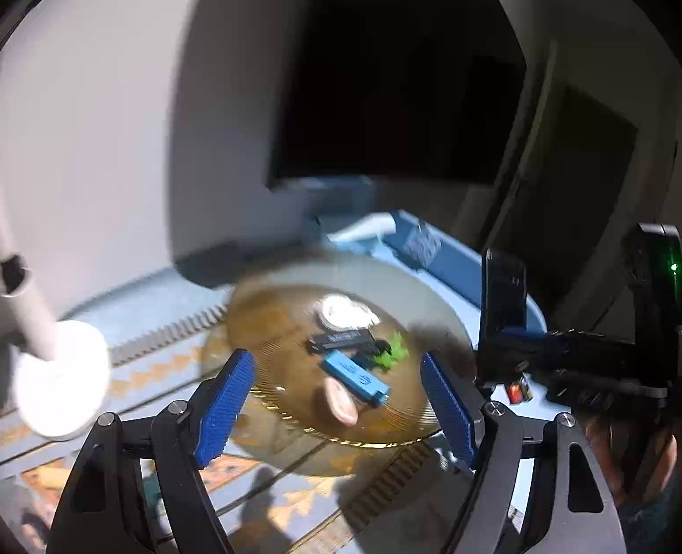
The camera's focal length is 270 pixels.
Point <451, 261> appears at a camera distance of 0.49 m.
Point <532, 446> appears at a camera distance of 0.06 m.
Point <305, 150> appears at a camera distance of 0.26 m.
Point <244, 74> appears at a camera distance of 0.25 m.
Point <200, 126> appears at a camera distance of 0.25 m.
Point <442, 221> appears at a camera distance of 1.01 m.
